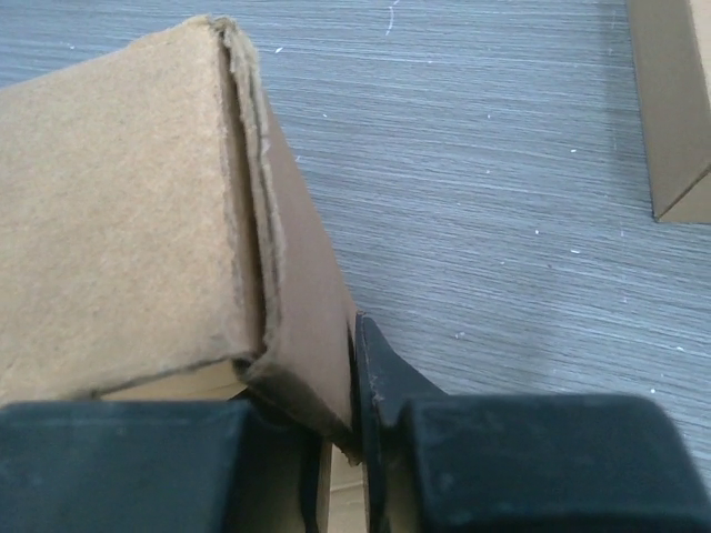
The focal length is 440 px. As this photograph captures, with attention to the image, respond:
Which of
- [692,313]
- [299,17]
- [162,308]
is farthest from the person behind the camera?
[299,17]

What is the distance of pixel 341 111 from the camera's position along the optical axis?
0.29m

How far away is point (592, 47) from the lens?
0.28 m

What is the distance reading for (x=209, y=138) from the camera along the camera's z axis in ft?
0.22

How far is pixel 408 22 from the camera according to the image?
30.8 centimetres

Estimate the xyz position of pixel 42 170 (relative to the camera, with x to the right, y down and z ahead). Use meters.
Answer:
(-0.052, -0.017, 0.073)

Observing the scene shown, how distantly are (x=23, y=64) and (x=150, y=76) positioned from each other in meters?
0.40

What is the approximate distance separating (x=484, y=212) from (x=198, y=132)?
7.94 inches

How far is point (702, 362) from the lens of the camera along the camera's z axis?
0.652 feet

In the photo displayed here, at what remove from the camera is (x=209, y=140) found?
0.223 ft

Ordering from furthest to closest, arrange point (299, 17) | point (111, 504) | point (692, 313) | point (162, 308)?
point (299, 17) → point (692, 313) → point (162, 308) → point (111, 504)

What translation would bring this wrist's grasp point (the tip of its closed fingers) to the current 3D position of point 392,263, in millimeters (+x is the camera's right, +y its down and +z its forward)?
(26, -22, 92)

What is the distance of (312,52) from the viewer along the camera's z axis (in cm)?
31.2

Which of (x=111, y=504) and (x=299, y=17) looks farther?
(x=299, y=17)

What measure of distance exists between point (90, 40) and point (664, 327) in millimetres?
452

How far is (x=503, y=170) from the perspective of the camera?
252 mm

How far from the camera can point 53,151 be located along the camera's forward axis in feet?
0.24

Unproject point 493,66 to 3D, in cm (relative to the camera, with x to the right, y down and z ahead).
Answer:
(9.4, -13.4, 28.1)

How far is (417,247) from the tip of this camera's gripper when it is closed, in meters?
0.11

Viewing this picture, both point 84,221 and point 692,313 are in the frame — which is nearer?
point 84,221

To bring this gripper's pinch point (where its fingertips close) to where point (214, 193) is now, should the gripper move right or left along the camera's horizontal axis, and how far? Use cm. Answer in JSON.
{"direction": "left", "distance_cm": 1.8}

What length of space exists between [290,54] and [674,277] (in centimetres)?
27.8

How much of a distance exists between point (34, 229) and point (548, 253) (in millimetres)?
223

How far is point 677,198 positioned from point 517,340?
0.10m

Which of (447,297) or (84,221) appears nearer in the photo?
(84,221)

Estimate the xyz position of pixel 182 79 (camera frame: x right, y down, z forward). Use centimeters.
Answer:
(-2.8, -3.3, 7.4)

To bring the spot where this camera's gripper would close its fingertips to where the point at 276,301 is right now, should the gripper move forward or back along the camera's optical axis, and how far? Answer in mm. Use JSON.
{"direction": "back", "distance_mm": 87}
